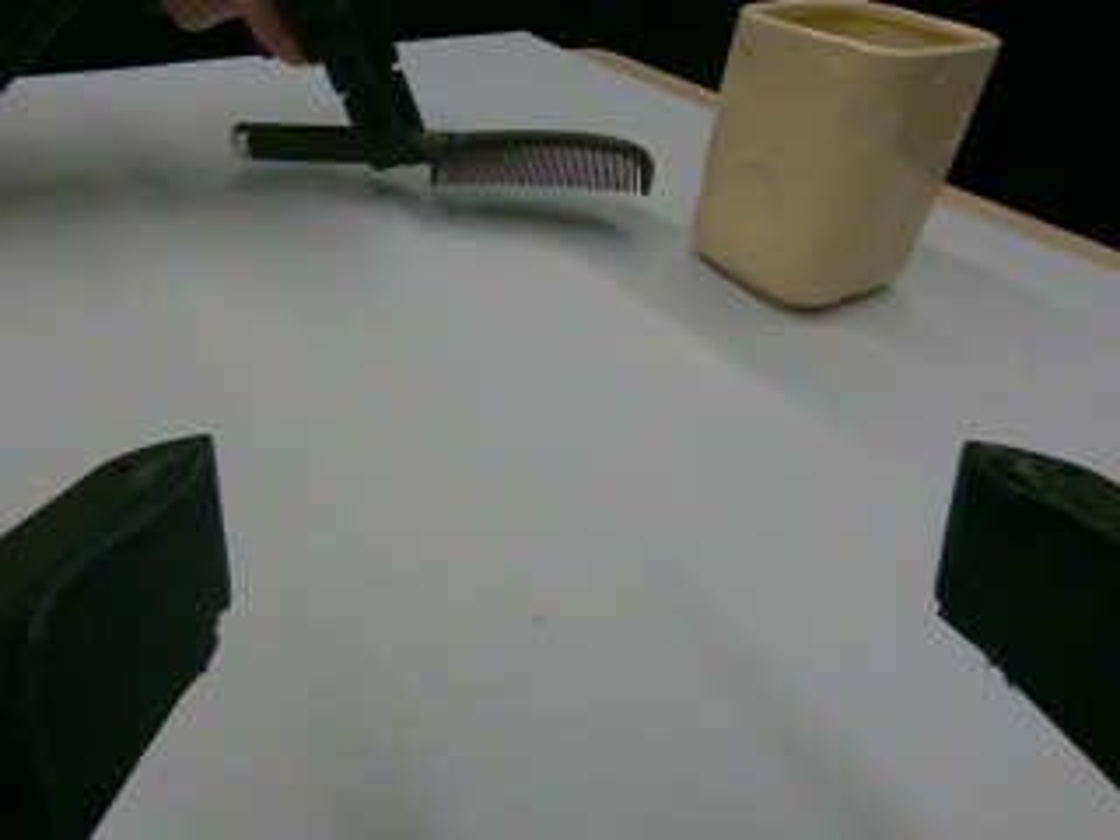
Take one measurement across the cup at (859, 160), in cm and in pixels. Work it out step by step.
Physical size ≈ 9.7 cm
Edges: (714, 124), (942, 181)
Apparent size = √((942 - 714)² + (181 - 124)²) = 235 px
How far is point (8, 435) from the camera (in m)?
0.24
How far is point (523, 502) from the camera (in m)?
0.23
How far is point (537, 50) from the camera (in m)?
0.66
